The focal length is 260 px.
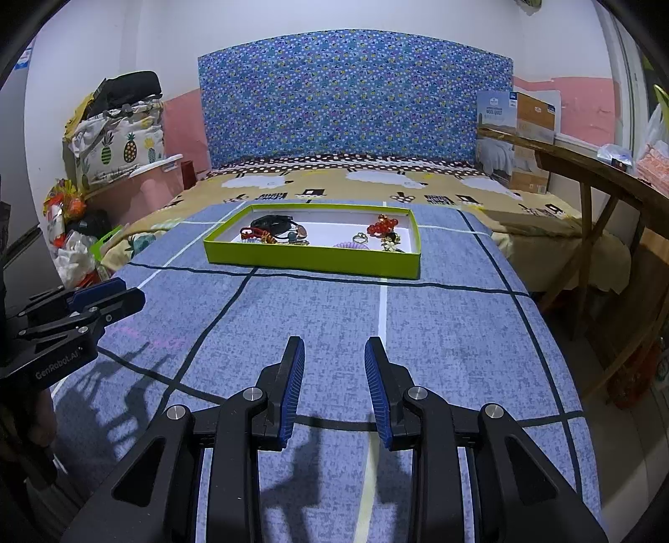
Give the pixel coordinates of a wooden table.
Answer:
(586, 167)

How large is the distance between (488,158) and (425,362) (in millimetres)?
1427

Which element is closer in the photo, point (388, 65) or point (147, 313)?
point (147, 313)

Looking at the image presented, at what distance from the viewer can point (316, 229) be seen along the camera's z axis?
0.401m

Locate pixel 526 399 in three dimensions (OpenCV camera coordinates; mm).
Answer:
(151, 93, 142)

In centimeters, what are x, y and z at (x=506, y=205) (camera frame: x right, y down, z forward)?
(63.2, -27.2, 75.2)

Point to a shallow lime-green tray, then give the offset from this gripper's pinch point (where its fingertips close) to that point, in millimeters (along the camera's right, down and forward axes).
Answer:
(310, 258), offset (-27, -62, 162)

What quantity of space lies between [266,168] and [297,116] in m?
0.393

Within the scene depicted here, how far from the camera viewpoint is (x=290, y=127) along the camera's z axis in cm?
129.7

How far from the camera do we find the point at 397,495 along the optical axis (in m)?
0.104

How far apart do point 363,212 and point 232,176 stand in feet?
3.333

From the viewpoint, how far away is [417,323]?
22.3 cm

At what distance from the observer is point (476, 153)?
48.73 inches

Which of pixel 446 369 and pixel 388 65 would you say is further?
pixel 388 65

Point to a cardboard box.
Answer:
(531, 125)

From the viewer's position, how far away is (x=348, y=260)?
0.285 metres

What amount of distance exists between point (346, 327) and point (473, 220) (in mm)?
363

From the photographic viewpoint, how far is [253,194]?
0.855m

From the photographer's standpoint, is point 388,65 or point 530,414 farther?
point 388,65

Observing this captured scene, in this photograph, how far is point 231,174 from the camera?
3.881 ft
